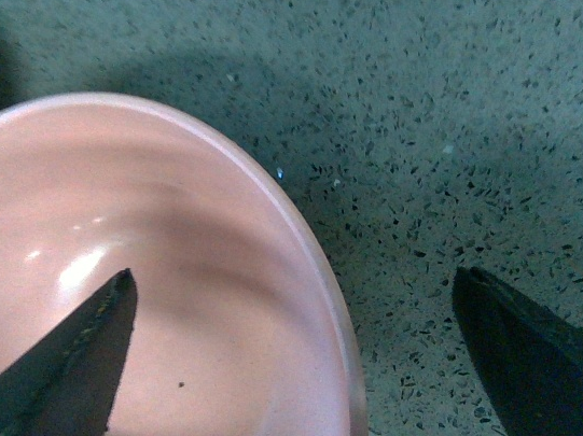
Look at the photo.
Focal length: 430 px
Query: Distance from the jaw tips to the bowl at (71, 188) along the approach axis?
A) 18 mm
B) 41 mm
C) 62 mm
D) 28 mm
Result: B
Query: Tell me which way, left or right, the TCP should go for the bowl at (71, 188).
A) left
B) right
Result: A
